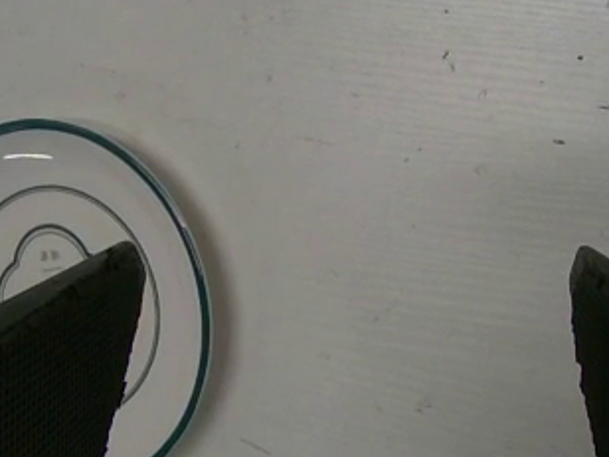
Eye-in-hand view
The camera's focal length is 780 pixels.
Of the two, the surface at x=50, y=424 and the white plate at x=12, y=214, which is closest to the camera? Reply in plain English. For the surface at x=50, y=424 versus the white plate at x=12, y=214, closer to the camera is the surface at x=50, y=424.
Guess how far the surface at x=117, y=129 is from the lens. Reply in plain English. Measured from the camera, the surface at x=117, y=129 is 380 millimetres away.
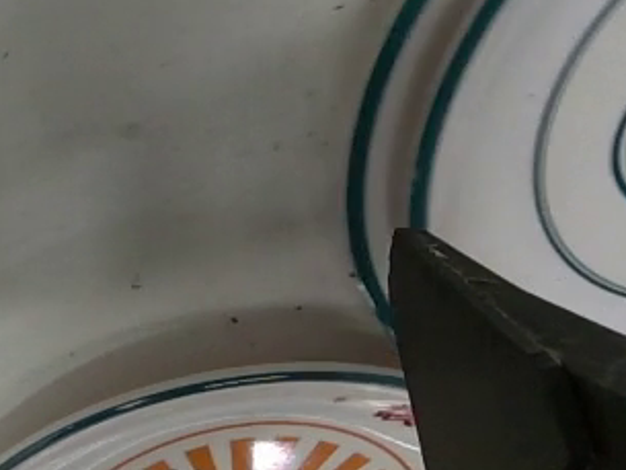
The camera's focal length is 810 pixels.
Of the two, the surface at x=337, y=425 and the surface at x=159, y=317, which is closest to the camera? Reply in plain English. For the surface at x=337, y=425 versus the surface at x=159, y=317, closer to the camera is the surface at x=159, y=317.
Guess how far the surface at x=142, y=58 is from the lens. Reply in plain English. Measured from the camera, the surface at x=142, y=58 is 160 millimetres away.
